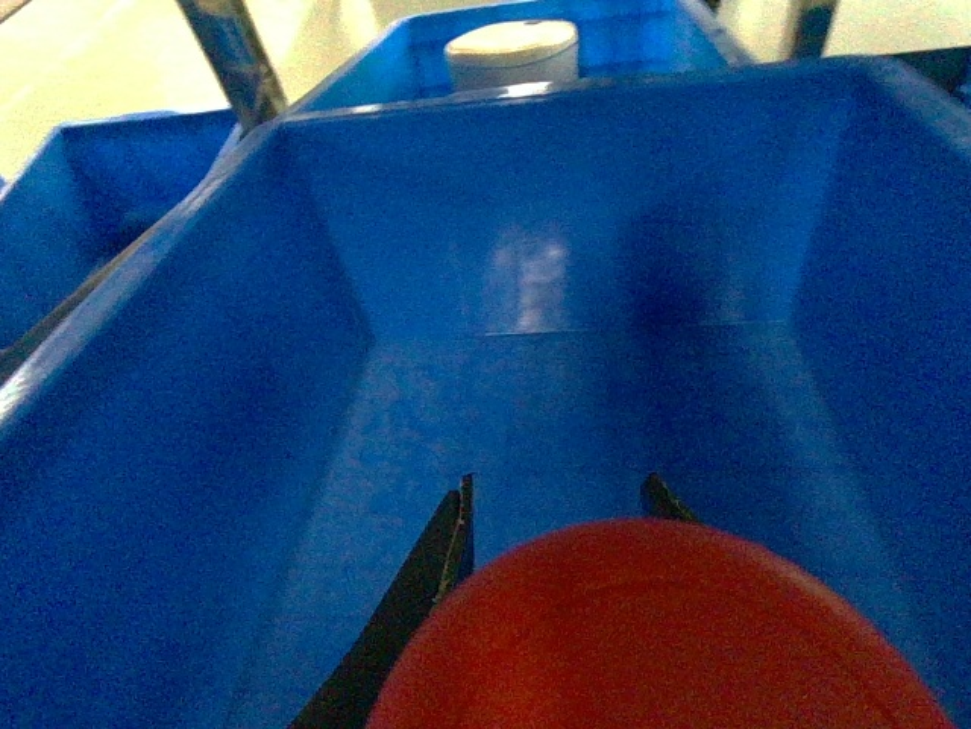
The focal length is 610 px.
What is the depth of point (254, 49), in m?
0.718
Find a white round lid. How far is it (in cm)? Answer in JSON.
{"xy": [512, 50], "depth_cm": 62.7}
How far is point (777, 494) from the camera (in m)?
0.328
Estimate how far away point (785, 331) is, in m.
0.409
